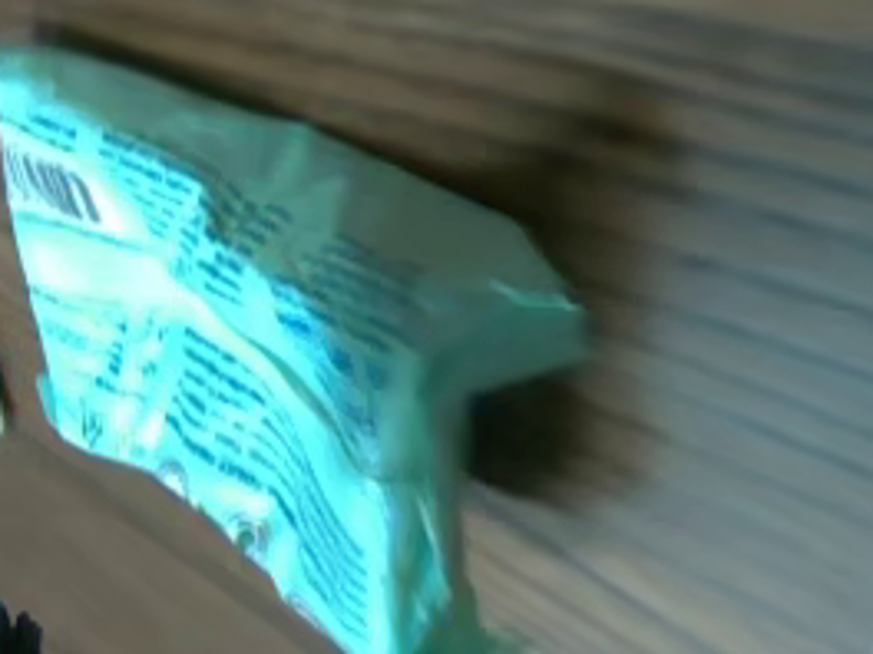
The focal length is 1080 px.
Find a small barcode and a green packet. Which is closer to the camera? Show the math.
Small barcode: pixel (41, 176), depth ≈ 17.3 cm
Green packet: pixel (282, 298), depth ≈ 13.7 cm
Depths: 13.7 < 17.3
Closer to the camera: green packet
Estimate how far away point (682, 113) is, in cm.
12.9
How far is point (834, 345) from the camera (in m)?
0.131
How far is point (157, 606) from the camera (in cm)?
27.4
